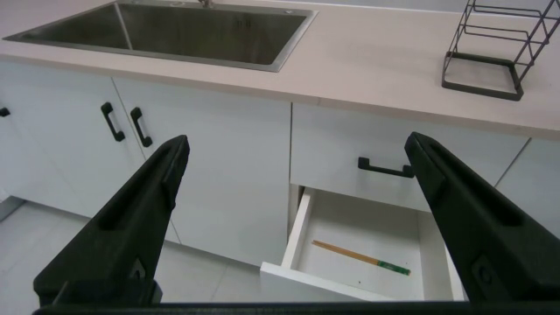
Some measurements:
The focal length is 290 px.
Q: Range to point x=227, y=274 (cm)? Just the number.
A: 100.9
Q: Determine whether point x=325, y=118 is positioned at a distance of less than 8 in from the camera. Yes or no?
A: no
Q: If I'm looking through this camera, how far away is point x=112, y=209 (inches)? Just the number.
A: 3.3
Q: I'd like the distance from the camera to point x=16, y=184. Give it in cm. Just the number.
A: 106.1
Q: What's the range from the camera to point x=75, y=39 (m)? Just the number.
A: 0.830
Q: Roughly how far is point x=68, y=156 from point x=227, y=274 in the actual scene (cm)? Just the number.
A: 61.8
